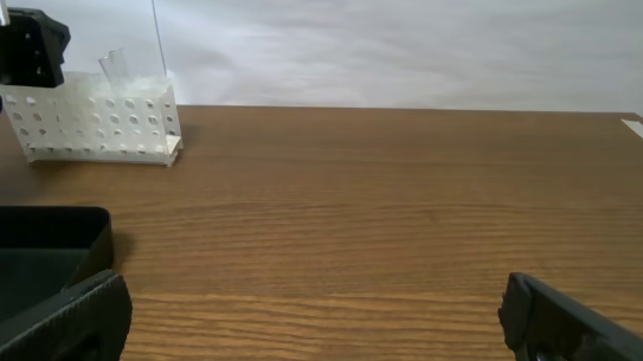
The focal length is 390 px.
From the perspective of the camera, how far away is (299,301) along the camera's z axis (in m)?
0.309

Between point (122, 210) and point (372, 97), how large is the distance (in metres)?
0.408

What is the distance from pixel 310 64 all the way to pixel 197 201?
11.72 inches

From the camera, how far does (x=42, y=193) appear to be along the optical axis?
0.415 m

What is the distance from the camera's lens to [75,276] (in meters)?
0.268

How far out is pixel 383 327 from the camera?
293mm

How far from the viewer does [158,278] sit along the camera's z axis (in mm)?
323

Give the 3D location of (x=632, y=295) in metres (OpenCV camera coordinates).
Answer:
(0.261, 0.096, 0.329)

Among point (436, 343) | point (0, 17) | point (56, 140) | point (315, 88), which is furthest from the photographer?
point (315, 88)

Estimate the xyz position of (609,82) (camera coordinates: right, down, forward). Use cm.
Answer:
(47.1, -16.1, 63.6)

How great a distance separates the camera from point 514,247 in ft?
1.224

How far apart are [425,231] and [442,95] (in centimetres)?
32.6

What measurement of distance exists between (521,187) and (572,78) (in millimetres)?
294

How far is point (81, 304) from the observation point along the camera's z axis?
81 millimetres

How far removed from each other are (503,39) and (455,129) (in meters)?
0.157

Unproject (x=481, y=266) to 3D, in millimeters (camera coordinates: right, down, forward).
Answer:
(143, 77, 350)

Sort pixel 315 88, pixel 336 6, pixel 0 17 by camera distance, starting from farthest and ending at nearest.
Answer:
1. pixel 315 88
2. pixel 336 6
3. pixel 0 17

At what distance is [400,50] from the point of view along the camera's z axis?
59.3 centimetres

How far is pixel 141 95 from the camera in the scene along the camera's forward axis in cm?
42.9

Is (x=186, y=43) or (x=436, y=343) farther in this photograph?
(x=186, y=43)

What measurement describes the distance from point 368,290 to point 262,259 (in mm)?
97

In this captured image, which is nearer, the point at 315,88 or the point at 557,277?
the point at 557,277

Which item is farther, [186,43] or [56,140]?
[186,43]
